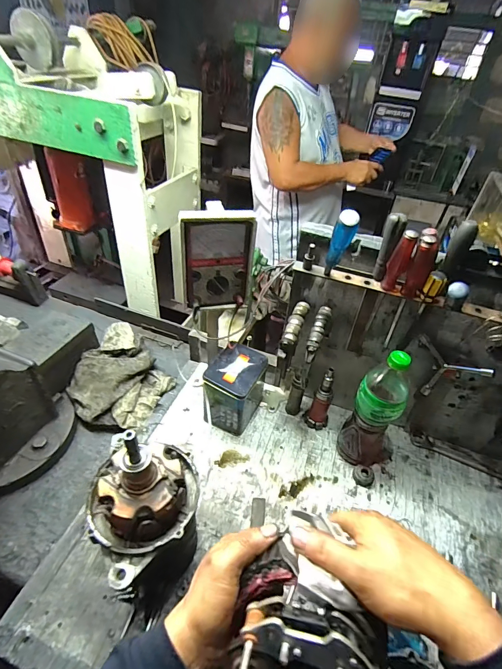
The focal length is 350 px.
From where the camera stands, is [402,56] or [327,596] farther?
[402,56]

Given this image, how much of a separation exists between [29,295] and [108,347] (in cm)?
36.5

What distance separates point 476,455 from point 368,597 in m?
0.603

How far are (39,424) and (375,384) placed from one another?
63.5cm

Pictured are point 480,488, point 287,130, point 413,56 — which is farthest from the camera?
point 413,56

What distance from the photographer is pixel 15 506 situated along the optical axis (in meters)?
0.614

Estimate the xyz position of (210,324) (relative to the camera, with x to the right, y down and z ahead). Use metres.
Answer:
(-0.088, -0.022, 0.757)

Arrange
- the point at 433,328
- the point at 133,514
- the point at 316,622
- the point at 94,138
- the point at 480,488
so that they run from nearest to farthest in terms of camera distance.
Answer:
1. the point at 316,622
2. the point at 133,514
3. the point at 433,328
4. the point at 480,488
5. the point at 94,138

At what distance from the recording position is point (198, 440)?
711mm

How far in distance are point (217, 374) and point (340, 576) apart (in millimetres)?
429

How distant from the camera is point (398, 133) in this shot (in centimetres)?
239.9

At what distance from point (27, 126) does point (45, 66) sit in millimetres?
176

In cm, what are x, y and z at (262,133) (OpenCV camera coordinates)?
(4.0, -70.9, 123.7)

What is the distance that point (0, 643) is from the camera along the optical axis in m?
0.470

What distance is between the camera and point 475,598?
0.250 metres

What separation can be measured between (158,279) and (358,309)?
66.4 centimetres

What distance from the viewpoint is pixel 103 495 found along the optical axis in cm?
40.8

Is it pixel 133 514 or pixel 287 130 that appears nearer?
pixel 133 514

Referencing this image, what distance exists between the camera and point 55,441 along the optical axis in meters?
0.680

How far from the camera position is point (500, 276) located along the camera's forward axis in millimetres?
504

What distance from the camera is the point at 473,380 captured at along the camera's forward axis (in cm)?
62.7

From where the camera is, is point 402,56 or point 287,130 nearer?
point 287,130

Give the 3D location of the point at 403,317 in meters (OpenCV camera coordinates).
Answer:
(0.258, -0.029, 0.591)
